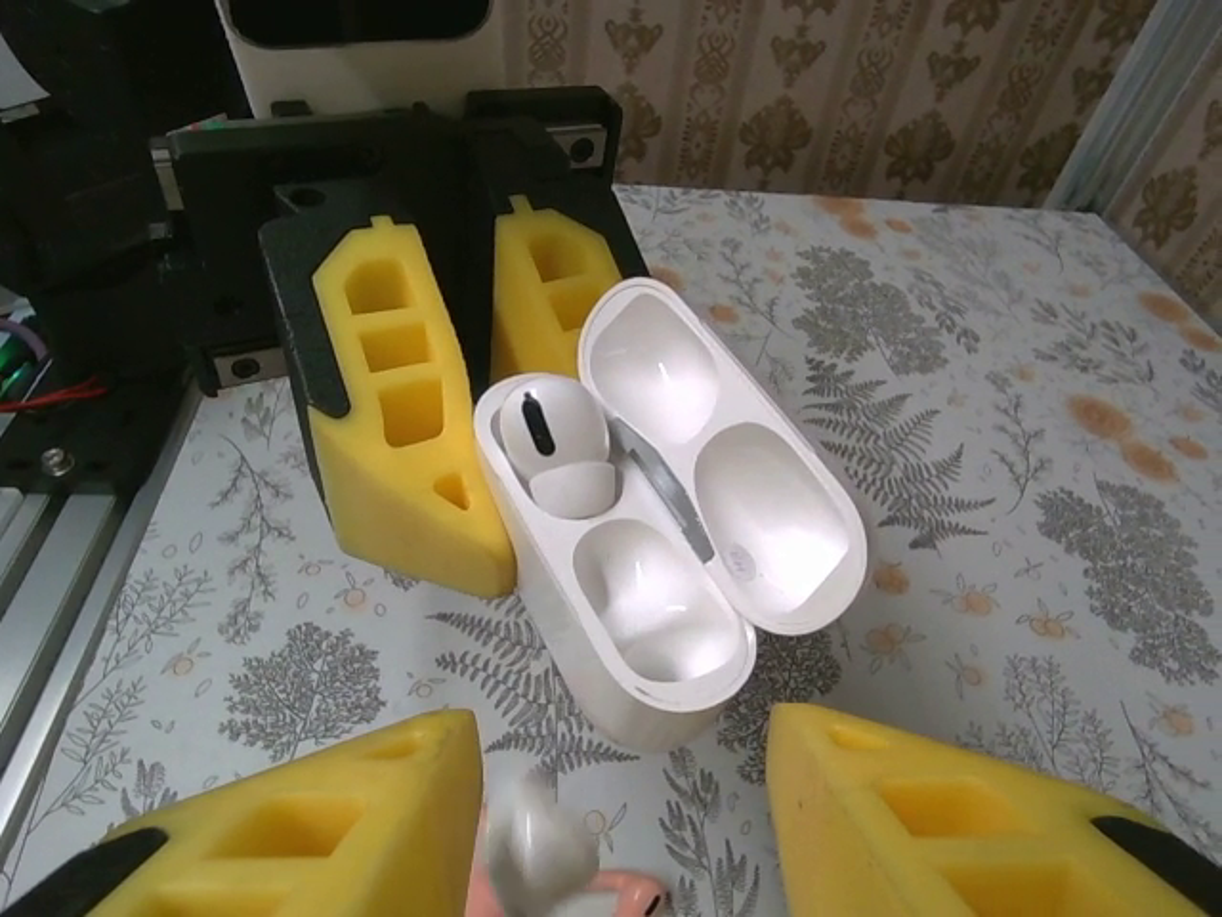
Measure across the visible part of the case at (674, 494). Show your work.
True size ≈ 4.7 cm
Edges: (531, 613), (777, 410)
Size in the image = √((777 − 531)² + (613 − 410)²) = 319 px
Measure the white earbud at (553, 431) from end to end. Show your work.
True size ≈ 2.1 cm
Edges: (533, 378), (585, 516)
Size in the image = √((585 − 533)² + (516 − 378)²) = 147 px
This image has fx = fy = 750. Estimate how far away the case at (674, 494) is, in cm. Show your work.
Depth = focal length × true size ÷ size in the image = 750 × 4.7 ÷ 319 = 11.1 cm
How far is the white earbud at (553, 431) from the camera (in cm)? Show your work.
Depth = focal length × true size ÷ size in the image = 750 × 2.1 ÷ 147 = 10.7 cm
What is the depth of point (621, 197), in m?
0.612
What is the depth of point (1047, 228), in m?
0.657
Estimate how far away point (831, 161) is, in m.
0.708
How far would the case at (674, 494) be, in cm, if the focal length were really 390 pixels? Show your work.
Depth = focal length × true size ÷ size in the image = 390 × 4.7 ÷ 319 = 5.7 cm
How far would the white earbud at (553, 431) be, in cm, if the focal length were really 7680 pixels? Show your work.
Depth = focal length × true size ÷ size in the image = 7680 × 2.1 ÷ 147 = 109.7 cm
